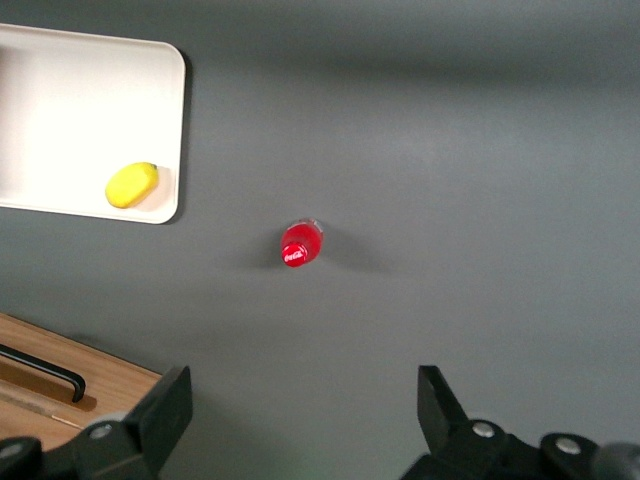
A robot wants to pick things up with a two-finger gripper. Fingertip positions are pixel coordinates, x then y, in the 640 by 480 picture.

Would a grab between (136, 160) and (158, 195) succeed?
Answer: Yes

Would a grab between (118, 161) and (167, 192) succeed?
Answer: Yes

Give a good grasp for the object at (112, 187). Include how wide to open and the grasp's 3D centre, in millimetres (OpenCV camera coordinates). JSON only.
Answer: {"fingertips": [[118, 164], [158, 202]], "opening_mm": 81, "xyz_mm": [-279, -86, 573]}

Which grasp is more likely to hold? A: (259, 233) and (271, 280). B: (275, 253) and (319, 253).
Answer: B

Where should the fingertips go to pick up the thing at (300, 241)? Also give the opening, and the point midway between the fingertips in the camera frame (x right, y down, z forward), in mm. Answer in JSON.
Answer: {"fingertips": [[265, 251], [329, 242]], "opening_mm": 75, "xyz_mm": [-32, 8, 446]}

